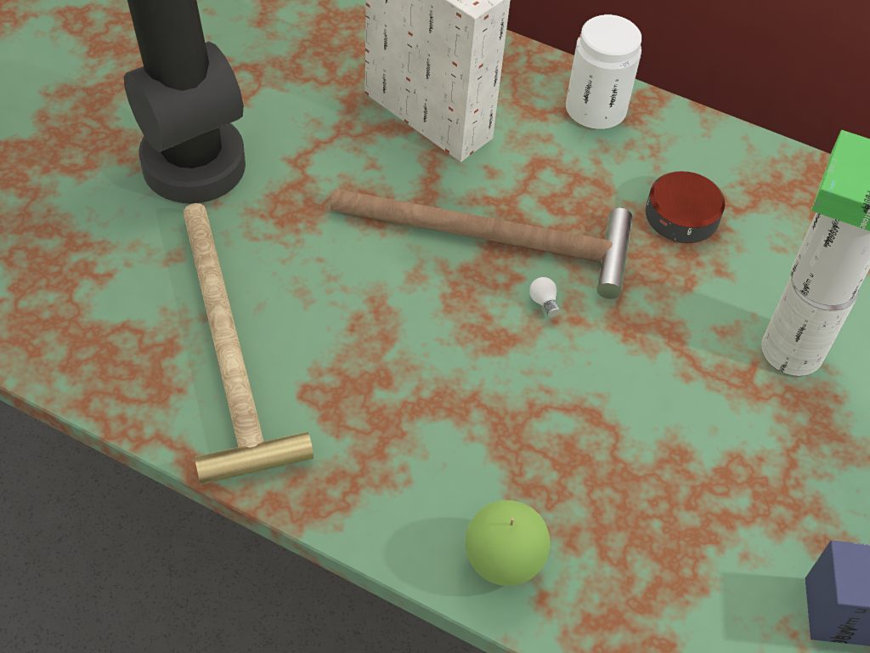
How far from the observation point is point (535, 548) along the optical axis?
1101 mm

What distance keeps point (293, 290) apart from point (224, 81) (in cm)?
23.2

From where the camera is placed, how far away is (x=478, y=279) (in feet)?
4.448

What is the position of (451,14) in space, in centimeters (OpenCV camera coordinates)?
(1.7, -32.8, 131.0)

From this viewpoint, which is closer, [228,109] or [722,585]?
[722,585]

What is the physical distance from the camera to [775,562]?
117.3cm

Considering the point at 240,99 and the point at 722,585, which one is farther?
the point at 240,99

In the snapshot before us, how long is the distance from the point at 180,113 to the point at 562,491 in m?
0.554

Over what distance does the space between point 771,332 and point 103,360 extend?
68.6cm

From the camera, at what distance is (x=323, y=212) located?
4.598 ft

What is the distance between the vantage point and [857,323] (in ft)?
4.419

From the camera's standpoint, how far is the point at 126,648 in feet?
6.470

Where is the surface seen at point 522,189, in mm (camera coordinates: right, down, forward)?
(101, -159, 1438)

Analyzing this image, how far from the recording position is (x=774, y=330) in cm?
127.6

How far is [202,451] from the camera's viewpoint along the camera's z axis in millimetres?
1211

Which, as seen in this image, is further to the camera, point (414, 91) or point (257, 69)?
point (257, 69)

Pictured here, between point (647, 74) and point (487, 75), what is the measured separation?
17.29 inches
